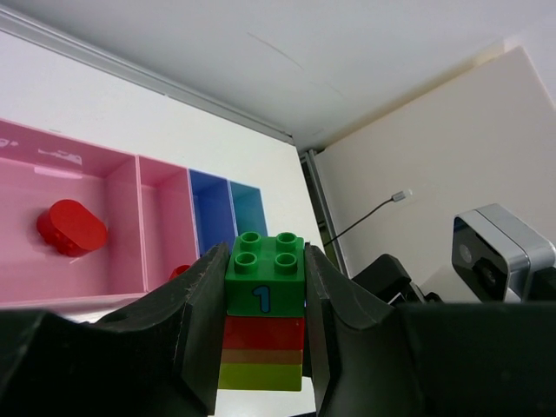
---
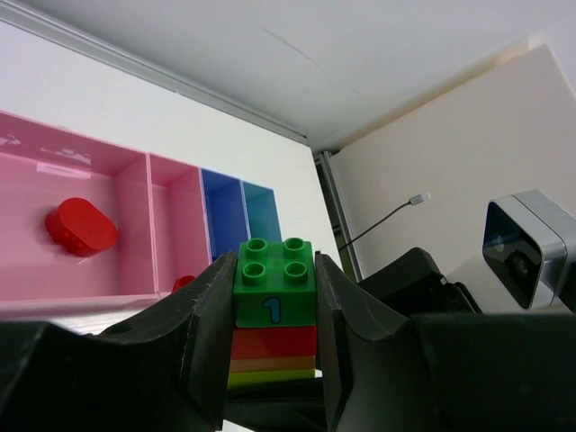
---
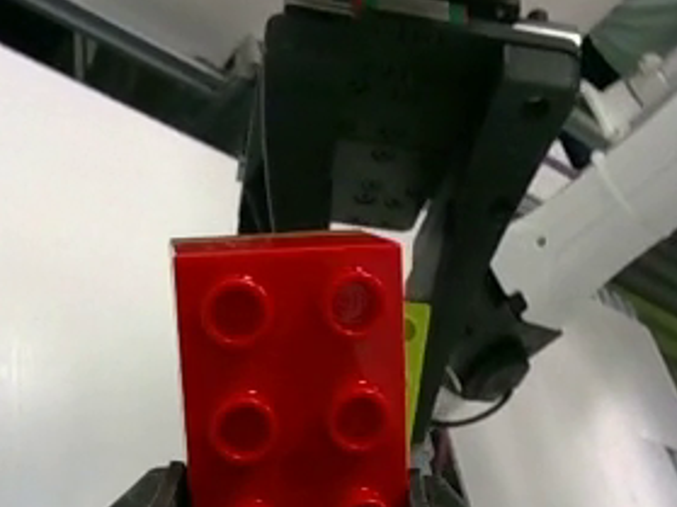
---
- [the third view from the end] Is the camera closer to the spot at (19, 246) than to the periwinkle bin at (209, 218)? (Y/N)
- Y
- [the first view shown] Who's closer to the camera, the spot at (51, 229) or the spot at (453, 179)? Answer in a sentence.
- Between the spot at (51, 229) and the spot at (453, 179), the lens is nearest to the spot at (51, 229).
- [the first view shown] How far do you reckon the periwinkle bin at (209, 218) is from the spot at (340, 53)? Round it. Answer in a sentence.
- The real-world distance between the periwinkle bin at (209, 218) and the spot at (340, 53) is approximately 45 cm.
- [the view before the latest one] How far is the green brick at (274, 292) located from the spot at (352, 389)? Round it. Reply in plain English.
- Straight-line distance, the green brick at (274, 292) to the spot at (352, 389): 6 cm.
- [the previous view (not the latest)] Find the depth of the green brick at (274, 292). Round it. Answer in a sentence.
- The distance between the camera and the green brick at (274, 292) comes out to 13 cm.
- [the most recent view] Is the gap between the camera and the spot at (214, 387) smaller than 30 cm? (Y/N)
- Y
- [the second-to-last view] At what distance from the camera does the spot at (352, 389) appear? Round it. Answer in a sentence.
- Relative to the camera, the spot at (352, 389) sits at a depth of 6 cm.
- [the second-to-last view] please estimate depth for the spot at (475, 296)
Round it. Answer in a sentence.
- The picture puts the spot at (475, 296) at a depth of 19 cm.
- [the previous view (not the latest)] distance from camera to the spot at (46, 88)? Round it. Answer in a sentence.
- Seen from the camera, the spot at (46, 88) lies at a depth of 41 cm.
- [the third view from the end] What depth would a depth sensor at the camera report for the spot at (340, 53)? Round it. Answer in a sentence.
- In camera coordinates, the spot at (340, 53) has a depth of 71 cm.
